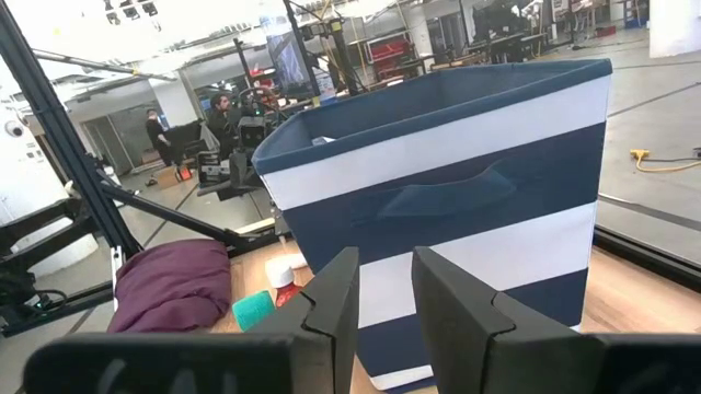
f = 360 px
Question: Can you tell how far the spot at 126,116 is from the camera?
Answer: Approx. 476.5 centimeters.

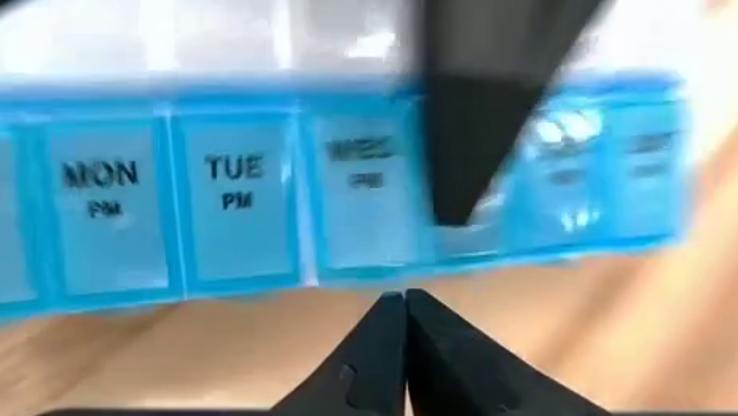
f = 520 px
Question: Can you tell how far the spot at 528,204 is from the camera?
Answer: Approx. 11.9 centimeters.

